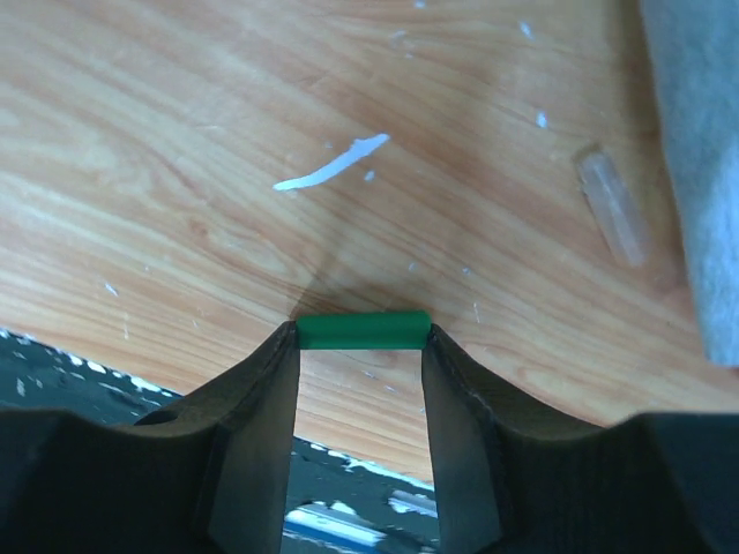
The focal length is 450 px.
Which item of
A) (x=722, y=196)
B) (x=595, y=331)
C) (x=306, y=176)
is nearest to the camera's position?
(x=722, y=196)

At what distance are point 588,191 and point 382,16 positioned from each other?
0.068 m

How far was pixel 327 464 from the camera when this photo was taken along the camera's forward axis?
7.57 inches

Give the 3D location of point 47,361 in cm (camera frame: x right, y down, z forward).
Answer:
(-11.9, 3.3, 16.6)

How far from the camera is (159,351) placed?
160 millimetres

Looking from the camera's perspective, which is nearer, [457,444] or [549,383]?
[457,444]

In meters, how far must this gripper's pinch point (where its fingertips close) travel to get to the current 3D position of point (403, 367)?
0.026

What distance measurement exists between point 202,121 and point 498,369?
0.402 feet

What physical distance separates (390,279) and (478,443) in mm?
69

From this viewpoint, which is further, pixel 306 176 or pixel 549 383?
pixel 549 383

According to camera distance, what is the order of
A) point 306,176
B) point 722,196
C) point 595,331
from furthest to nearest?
point 595,331
point 306,176
point 722,196

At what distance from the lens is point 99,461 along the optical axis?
42mm

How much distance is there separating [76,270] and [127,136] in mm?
52

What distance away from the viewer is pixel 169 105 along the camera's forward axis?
114 millimetres

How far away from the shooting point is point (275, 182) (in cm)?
12.4

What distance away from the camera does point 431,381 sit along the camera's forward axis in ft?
0.429

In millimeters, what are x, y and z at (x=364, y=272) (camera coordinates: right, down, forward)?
(-1, 0, 139)

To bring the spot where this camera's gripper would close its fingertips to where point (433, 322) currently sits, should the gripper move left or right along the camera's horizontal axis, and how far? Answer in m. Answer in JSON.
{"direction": "right", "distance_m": 0.028}

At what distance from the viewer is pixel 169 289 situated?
0.476 ft

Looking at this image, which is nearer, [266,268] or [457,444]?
[457,444]

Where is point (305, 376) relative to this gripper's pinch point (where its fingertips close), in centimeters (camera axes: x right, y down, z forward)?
(-1.6, 1.8, 1.5)

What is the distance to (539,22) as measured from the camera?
10.0 centimetres

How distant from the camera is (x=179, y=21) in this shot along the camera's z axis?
0.339 feet

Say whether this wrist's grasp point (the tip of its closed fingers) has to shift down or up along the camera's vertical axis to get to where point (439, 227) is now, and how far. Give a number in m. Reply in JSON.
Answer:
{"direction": "up", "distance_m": 0.033}

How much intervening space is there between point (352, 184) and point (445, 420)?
0.066 meters

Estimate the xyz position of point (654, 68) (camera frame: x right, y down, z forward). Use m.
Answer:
(0.059, -0.042, 0.091)

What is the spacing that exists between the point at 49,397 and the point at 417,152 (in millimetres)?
172
